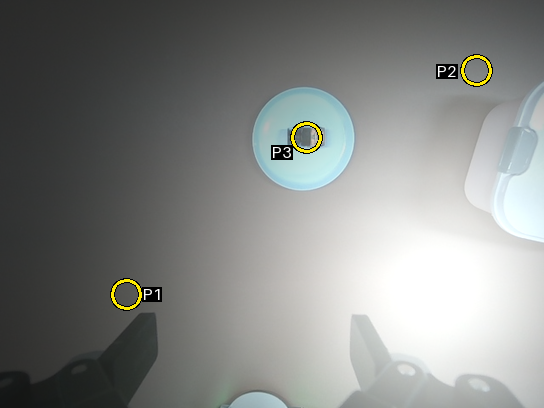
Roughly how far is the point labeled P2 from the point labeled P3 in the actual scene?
13 inches

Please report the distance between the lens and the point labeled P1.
27 inches

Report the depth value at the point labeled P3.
23 inches

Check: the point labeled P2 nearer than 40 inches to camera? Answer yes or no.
yes

